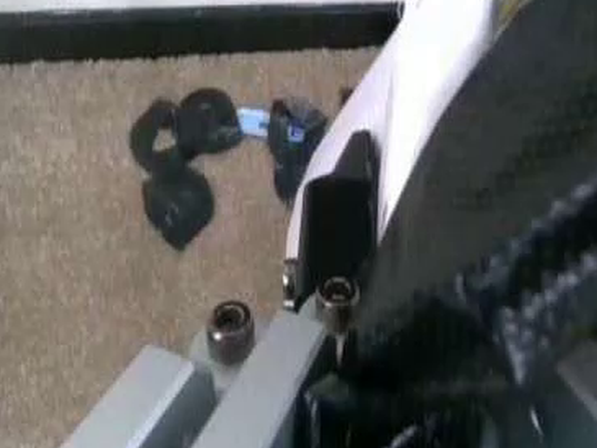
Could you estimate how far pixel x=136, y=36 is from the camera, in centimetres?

~54.3 centimetres

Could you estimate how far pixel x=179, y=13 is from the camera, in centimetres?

~53.8 centimetres

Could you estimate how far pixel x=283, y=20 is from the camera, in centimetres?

~58.1 centimetres

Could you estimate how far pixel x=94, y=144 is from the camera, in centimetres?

~52.2 centimetres

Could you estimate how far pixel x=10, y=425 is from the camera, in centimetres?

~42.4 centimetres

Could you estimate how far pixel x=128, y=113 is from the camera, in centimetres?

~54.2 centimetres

